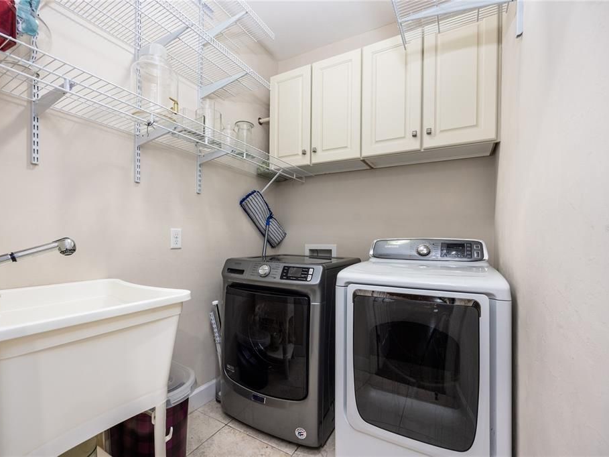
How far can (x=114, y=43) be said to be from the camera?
1360 mm

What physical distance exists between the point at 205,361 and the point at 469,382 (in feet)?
5.04

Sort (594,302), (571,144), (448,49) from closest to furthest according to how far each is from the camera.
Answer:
(594,302)
(571,144)
(448,49)

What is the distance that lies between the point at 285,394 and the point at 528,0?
2.04m

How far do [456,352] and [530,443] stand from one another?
31 centimetres

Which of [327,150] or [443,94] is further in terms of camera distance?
[327,150]

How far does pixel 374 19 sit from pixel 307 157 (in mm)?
1158

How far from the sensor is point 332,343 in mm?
1547

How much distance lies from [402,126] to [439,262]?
2.75 ft

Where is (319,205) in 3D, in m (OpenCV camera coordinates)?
(0.13, -0.20, 2.36)

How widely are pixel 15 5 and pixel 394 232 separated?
84.4 inches

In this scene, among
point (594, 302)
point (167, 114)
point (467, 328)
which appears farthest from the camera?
point (167, 114)

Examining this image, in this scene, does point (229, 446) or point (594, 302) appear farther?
point (229, 446)

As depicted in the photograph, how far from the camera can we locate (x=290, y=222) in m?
2.49

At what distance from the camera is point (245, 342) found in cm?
161

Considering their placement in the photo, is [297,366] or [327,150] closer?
[297,366]

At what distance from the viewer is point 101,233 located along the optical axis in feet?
4.29

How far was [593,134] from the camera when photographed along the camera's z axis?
553mm

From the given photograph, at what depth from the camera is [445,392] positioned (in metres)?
1.11

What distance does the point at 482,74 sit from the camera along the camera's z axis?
1488 millimetres

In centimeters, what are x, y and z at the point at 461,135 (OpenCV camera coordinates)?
(88, -52, 154)

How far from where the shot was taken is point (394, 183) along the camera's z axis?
2.09m

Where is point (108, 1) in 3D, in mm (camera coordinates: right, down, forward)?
(-868, -1002, 1201)
